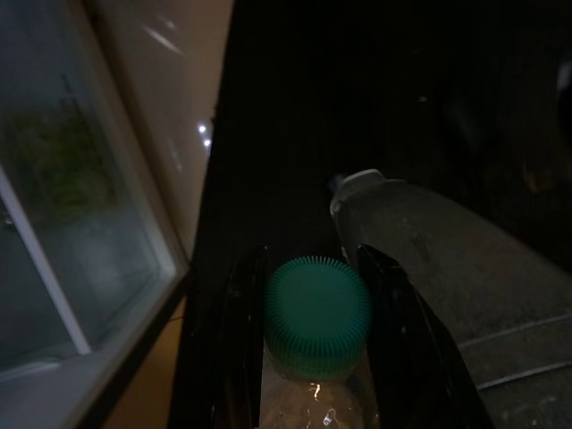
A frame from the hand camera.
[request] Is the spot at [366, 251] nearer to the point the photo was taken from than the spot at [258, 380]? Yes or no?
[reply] No
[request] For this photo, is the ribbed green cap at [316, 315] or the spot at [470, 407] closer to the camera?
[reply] The spot at [470, 407]
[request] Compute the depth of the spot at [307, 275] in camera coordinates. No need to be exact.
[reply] 10 cm
